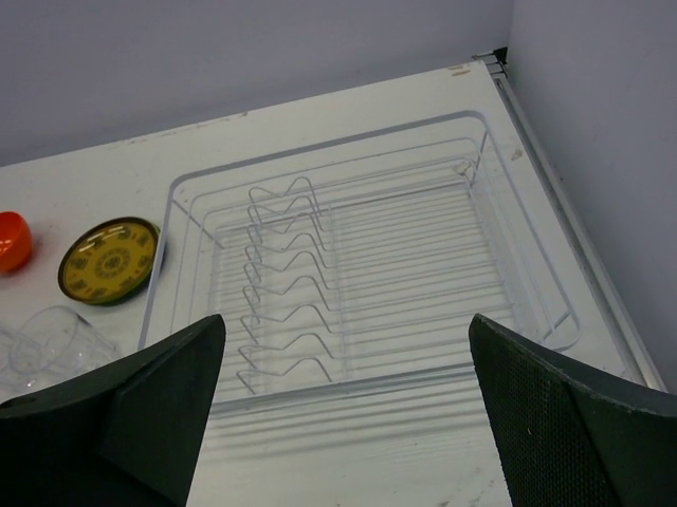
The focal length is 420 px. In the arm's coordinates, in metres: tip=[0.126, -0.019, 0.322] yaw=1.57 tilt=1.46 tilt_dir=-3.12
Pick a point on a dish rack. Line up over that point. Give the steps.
Dish rack: at (349, 256)
Going straight down, the gripper lands at: (410, 451)
Gap right in the picture ≈ -0.060 m
Gap up in the picture ≈ 0.243 m
Picture right, in the arm's axes = (cos(yaw), sin(yaw)) = (cos(1.57), sin(1.57)) = (0.001, 1.000)
Picture up, in the arm's axes = (-sin(yaw), cos(yaw)) = (-1.000, 0.001)
Move = gap right · picture right + gap up · picture up = -0.060 · (0.001, 1.000) + 0.243 · (-1.000, 0.001) = (-0.243, -0.060) m
Target = tip + move = (0.126, -0.019) + (-0.243, -0.060) = (-0.117, -0.079) m
Distance to move = √((-0.243)² + (-0.060)²) = 0.250 m
Lined up before the move (within 0.02 m)? 0.250 ≥ 0.02, so no
